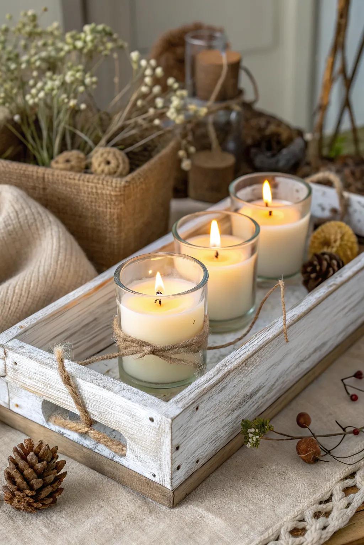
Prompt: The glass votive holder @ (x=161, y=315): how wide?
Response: 6.2cm

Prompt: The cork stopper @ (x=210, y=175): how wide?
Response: 5.4cm

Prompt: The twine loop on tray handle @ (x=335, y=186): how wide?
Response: 3.9cm

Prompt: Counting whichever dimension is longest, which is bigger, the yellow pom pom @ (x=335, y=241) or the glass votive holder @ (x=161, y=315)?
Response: the glass votive holder

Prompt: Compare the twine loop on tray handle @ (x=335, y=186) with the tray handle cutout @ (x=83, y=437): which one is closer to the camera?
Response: the tray handle cutout

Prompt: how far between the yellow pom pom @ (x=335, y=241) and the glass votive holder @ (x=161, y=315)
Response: 23.5cm

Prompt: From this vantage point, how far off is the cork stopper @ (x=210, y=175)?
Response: 101.7cm

